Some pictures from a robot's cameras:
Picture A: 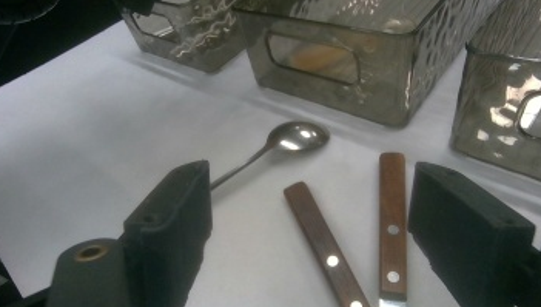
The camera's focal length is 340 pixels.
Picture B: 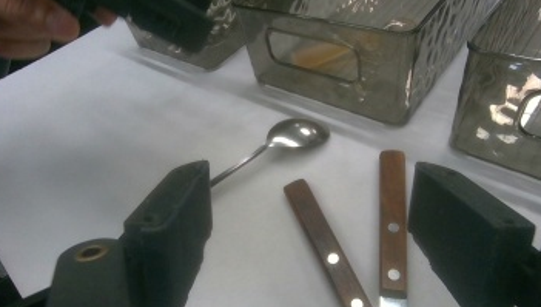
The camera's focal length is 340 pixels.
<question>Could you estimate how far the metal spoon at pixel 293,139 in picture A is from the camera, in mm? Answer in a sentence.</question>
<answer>The distance from the camera to the metal spoon at pixel 293,139 in picture A is 253 mm.</answer>
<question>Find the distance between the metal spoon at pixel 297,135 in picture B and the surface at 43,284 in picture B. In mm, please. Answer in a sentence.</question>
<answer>Going straight from the metal spoon at pixel 297,135 in picture B to the surface at 43,284 in picture B covers 198 mm.</answer>
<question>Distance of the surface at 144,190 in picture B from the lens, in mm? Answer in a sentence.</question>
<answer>The surface at 144,190 in picture B lies at roughly 258 mm from the camera.</answer>
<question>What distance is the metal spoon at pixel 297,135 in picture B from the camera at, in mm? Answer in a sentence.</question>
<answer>The z-distance from the camera to the metal spoon at pixel 297,135 in picture B is 253 mm.</answer>
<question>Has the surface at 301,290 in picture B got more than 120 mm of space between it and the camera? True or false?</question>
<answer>true</answer>
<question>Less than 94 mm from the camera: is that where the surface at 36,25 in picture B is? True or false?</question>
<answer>false</answer>
